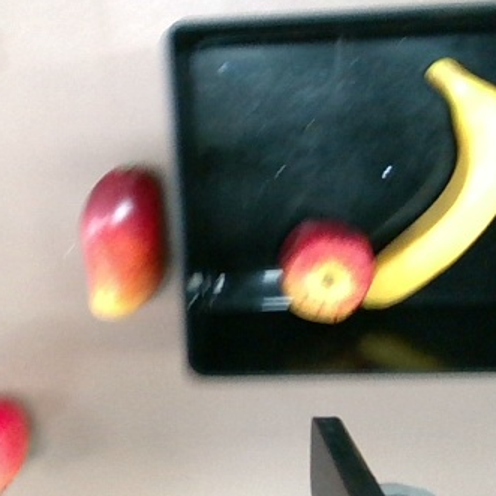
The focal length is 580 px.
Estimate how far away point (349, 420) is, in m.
0.518
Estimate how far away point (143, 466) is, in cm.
54.6
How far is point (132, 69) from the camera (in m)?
0.447
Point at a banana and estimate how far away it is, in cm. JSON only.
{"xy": [486, 125], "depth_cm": 41.6}
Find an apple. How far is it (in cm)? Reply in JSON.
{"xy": [327, 258], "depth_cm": 41.5}
